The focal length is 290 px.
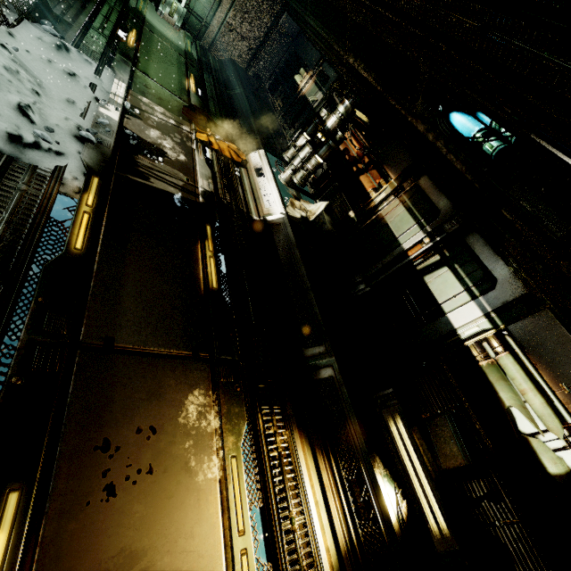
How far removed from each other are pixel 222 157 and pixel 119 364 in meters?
5.87

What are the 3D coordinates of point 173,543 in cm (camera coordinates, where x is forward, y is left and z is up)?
(231, 91, -209)

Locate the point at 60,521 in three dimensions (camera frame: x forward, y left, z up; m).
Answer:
(1.98, 1.56, -1.63)

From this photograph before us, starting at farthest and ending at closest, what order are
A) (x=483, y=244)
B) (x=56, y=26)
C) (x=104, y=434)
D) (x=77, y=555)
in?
(x=56, y=26)
(x=483, y=244)
(x=104, y=434)
(x=77, y=555)

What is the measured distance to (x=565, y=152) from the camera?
144 inches

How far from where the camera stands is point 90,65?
5.47 meters

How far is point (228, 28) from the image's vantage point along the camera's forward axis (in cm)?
1193

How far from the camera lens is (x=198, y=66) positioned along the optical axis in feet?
34.2

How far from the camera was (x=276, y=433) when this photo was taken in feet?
11.6

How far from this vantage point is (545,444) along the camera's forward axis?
13.3 ft

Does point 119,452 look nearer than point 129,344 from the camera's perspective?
Yes

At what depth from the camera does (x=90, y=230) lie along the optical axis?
3398 mm

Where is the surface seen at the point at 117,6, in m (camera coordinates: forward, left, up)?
(8.21, 4.84, 8.02)

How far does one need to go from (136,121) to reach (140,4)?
798cm

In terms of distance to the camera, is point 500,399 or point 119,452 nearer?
point 119,452

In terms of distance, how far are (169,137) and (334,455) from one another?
21.5 feet

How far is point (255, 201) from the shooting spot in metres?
6.95

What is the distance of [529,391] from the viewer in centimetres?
415

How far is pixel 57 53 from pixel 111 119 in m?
1.44

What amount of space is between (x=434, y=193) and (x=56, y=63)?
726 cm

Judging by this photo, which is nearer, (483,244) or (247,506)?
(247,506)

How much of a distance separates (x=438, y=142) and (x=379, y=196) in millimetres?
2192

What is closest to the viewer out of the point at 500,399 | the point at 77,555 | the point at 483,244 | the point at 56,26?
the point at 77,555
